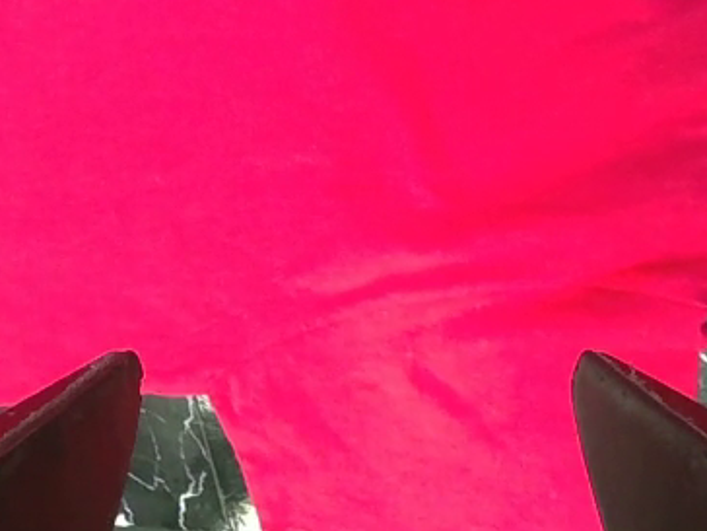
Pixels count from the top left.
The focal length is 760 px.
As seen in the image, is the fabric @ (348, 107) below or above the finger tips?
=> above
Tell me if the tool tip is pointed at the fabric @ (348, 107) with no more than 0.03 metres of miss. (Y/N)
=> N
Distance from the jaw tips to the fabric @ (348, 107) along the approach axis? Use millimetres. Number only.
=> 141
